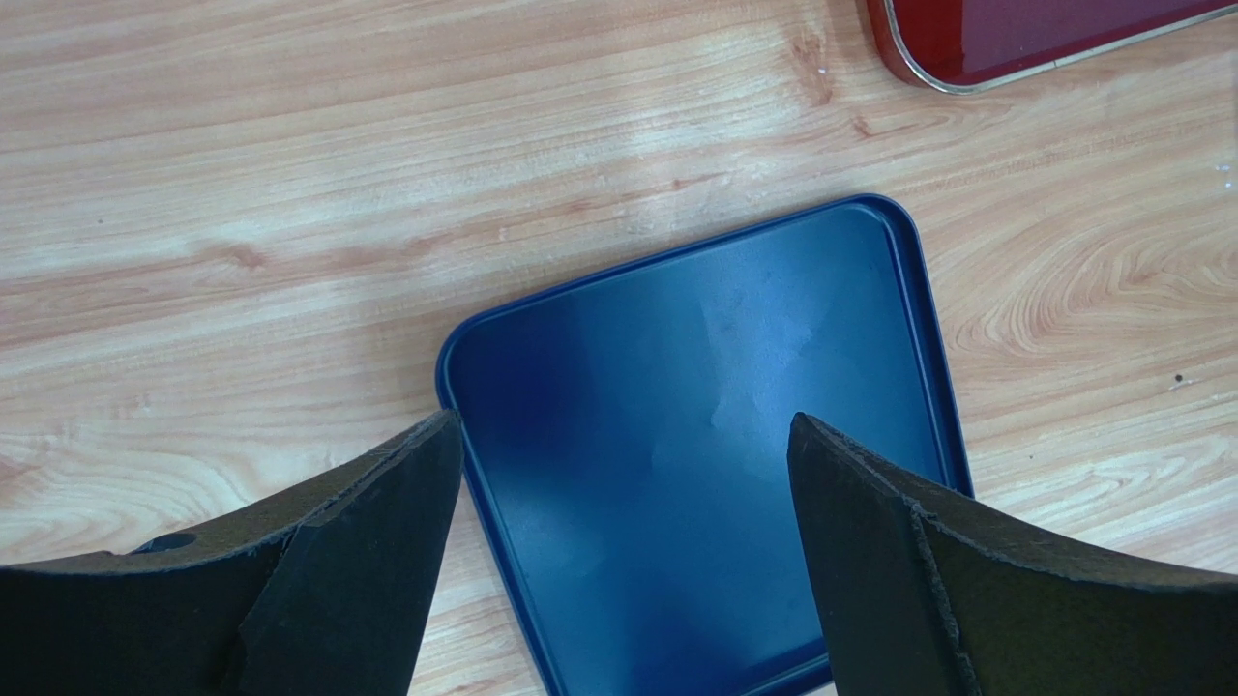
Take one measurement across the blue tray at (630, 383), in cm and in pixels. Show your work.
Actual size ~ 19.2 cm
Edge pixels: (491, 544), (953, 406)
Apparent size = sqrt((953 - 491)**2 + (544 - 406)**2) = 482 px
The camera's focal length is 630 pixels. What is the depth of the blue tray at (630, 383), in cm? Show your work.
Depth = focal length * actual size / apparent size = 630 * 19.2 / 482 = 25.1 cm
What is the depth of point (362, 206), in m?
0.21
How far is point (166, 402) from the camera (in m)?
0.20
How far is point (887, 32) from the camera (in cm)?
22.3
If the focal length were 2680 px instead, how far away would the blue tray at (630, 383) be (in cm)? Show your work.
Depth = focal length * actual size / apparent size = 2680 * 19.2 / 482 = 106.8 cm
